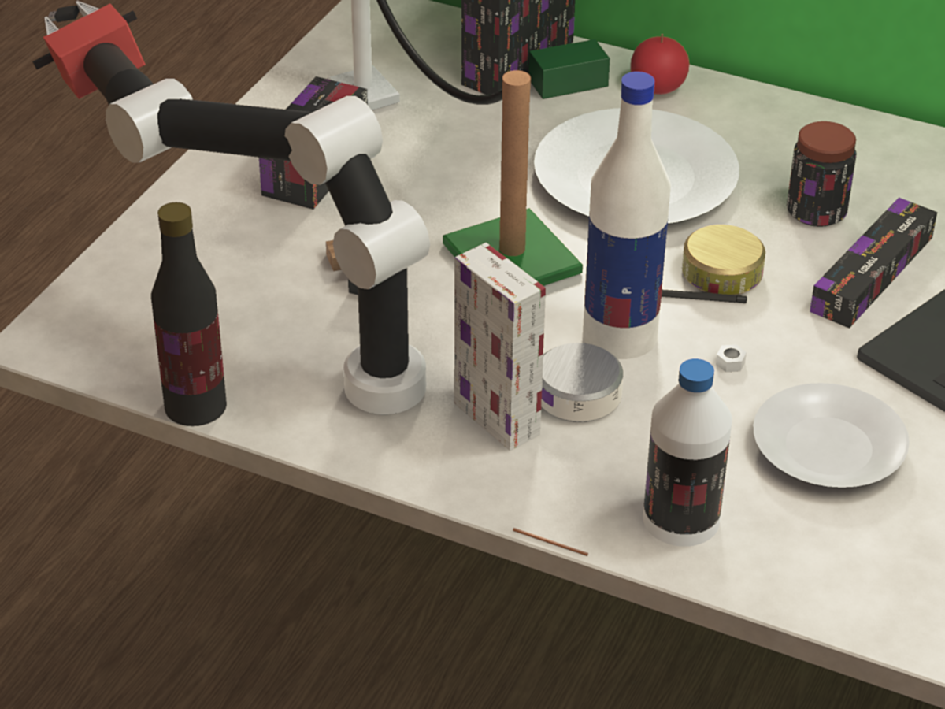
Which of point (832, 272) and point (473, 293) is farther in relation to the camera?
point (832, 272)

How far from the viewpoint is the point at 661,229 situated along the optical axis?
1914 millimetres

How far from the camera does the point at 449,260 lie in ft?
6.957

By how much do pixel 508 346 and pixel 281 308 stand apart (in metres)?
0.333

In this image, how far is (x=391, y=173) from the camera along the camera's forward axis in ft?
7.354

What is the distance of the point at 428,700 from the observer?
2.631m

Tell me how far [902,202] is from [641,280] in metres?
0.372

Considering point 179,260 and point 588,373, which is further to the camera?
point 588,373

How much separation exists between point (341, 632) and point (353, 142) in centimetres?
107.9

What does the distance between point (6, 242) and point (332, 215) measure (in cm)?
136.3

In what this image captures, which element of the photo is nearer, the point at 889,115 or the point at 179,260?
the point at 179,260

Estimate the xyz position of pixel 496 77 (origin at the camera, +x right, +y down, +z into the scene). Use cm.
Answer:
(2.8, -32.2, 234.0)

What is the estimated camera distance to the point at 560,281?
2094 millimetres

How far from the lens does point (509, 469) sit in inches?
73.82

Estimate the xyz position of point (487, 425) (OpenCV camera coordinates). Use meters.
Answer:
(0.015, 0.068, 1.909)

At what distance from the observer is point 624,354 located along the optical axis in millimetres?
1995

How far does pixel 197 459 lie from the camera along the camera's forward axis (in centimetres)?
298.0
